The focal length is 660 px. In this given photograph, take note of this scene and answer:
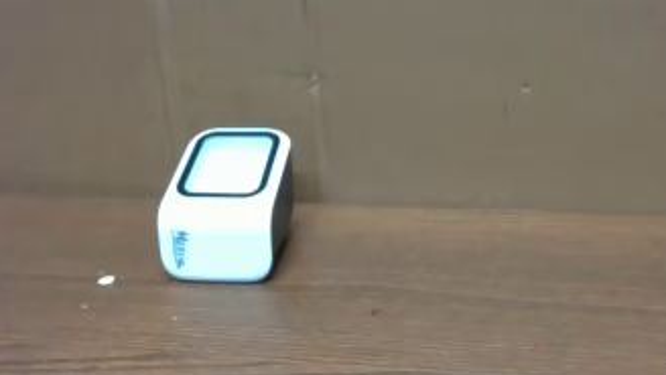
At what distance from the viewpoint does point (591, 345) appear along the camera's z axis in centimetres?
41.2

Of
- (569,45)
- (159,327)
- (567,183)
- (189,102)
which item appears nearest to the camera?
(159,327)

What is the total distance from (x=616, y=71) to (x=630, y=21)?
1.69 inches

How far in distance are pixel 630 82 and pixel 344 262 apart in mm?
292

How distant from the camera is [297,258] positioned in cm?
55.5

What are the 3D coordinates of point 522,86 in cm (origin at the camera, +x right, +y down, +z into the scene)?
(17.0, -9.0, 57.9)

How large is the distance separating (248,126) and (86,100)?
170mm

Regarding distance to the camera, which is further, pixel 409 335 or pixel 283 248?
pixel 283 248

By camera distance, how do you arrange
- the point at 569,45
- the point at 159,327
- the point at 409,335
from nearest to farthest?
1. the point at 409,335
2. the point at 159,327
3. the point at 569,45

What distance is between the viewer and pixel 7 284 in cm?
54.3

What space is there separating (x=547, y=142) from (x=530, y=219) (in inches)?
2.85

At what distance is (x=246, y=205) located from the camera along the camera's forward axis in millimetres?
508

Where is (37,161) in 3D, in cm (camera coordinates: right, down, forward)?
(-31.0, -2.6, 73.2)

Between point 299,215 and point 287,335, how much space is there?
0.20 metres

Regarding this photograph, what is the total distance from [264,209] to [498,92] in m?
0.24

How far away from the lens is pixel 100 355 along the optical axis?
1.450 ft

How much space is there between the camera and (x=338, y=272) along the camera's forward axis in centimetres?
52.8

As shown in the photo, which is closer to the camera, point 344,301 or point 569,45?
point 344,301

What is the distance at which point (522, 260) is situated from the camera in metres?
0.53

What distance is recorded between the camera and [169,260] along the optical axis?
0.52 metres

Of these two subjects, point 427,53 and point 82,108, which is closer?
point 427,53

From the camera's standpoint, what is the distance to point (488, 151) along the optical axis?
1.992ft

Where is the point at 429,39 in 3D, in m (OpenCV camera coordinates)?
(0.087, -0.130, 0.585)
